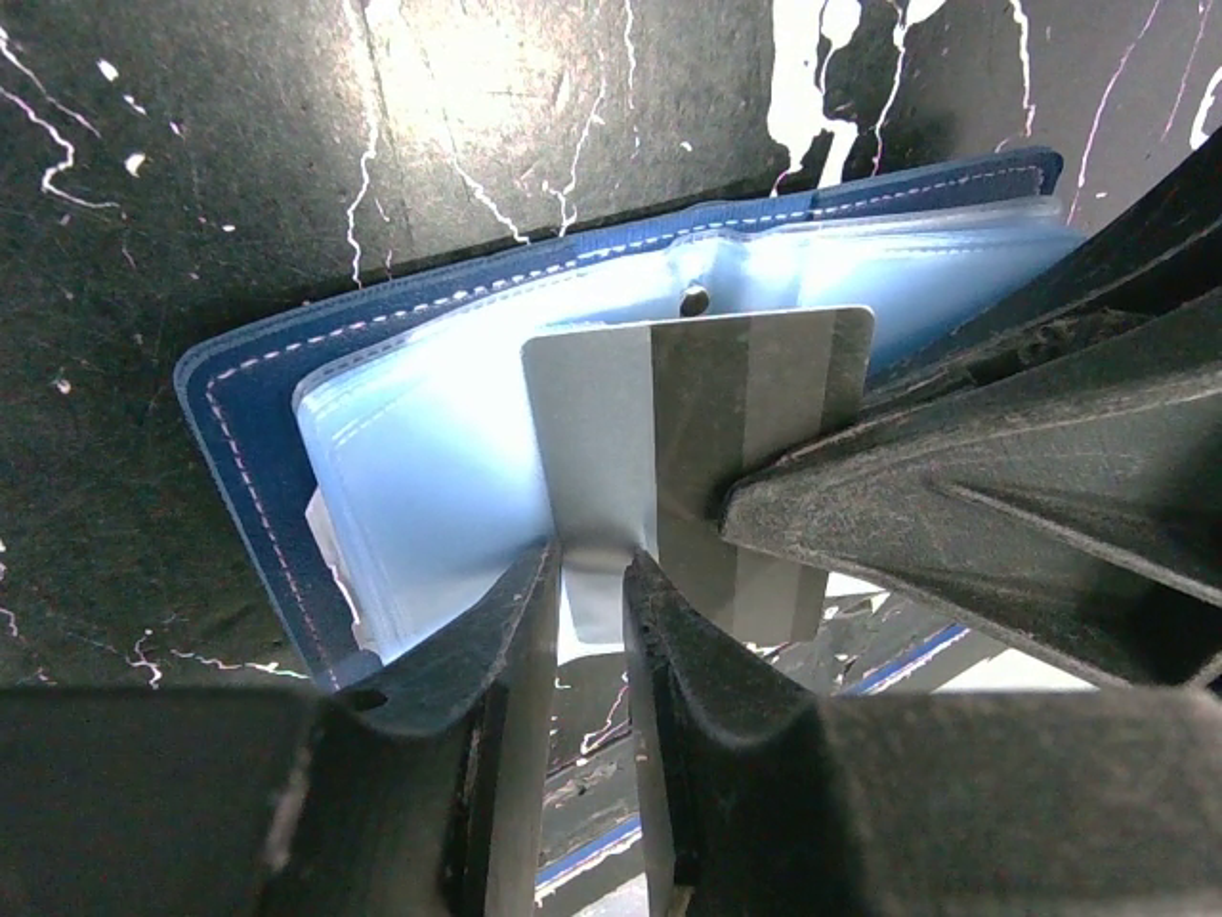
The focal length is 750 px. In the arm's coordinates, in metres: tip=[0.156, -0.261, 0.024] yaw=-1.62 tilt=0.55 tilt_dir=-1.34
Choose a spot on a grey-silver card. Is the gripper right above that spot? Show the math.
Grey-silver card: at (659, 411)
Spot straight below the gripper: (588, 558)
Offset right in the image ≈ 0.011 m
Offset up in the image ≈ 0.037 m
Image right, in the arm's axes = (cos(yaw), sin(yaw)) = (cos(-1.62), sin(-1.62)) = (-0.049, -0.999)
Image up, in the arm's axes = (-sin(yaw), cos(yaw)) = (0.999, -0.049)
Move = offset right × image right + offset up × image up = 0.011 × (-0.049, -0.999) + 0.037 × (0.999, -0.049) = (0.036, -0.013) m
New position = tip + move = (0.156, -0.261) + (0.036, -0.013) = (0.192, -0.274) m
Length of the move = √(0.036² + (-0.013)²) = 0.038 m
Lined up (within 0.02 m)? 0.038 ≥ 0.02, so no
